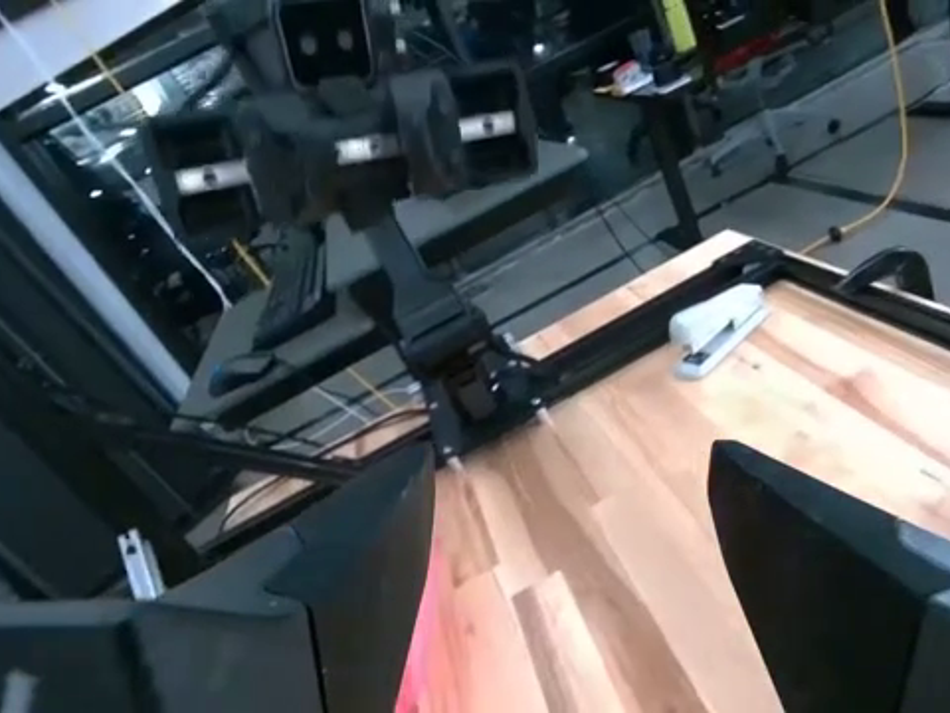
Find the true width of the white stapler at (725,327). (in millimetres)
roughly 58 mm
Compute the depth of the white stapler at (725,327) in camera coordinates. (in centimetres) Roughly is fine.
roughly 66 cm
